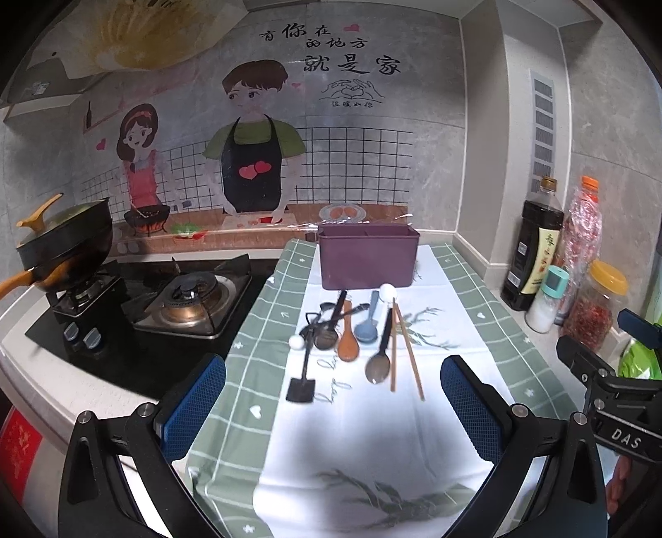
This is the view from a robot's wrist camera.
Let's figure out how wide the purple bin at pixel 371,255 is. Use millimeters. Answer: 182 millimeters wide.
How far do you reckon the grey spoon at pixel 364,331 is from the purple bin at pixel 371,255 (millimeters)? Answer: Somewhere around 148 millimeters.
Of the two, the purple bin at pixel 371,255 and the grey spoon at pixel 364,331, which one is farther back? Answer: Looks like the purple bin.
